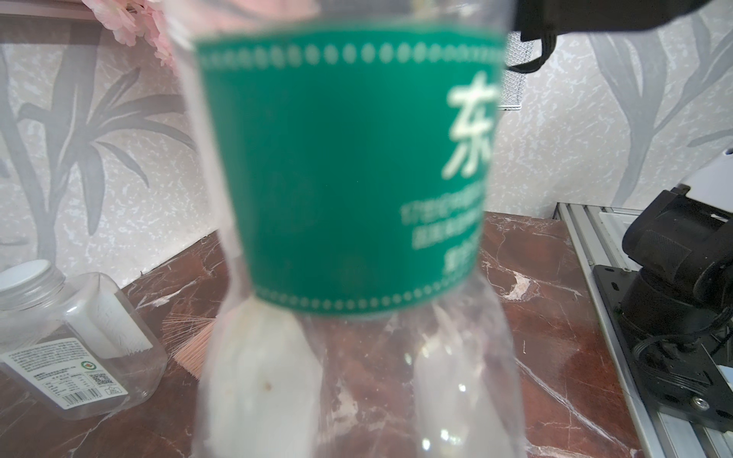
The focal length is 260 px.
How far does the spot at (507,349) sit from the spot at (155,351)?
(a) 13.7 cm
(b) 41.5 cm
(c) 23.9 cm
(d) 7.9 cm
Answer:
(b)
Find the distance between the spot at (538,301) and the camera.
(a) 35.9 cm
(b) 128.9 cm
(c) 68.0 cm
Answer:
(a)
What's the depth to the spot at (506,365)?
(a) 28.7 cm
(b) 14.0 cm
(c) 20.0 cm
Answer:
(a)
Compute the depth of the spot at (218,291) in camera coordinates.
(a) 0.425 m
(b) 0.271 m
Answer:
(a)
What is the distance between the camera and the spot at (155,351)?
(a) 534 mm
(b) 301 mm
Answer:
(b)
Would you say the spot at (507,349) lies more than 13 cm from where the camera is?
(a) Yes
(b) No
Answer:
(a)
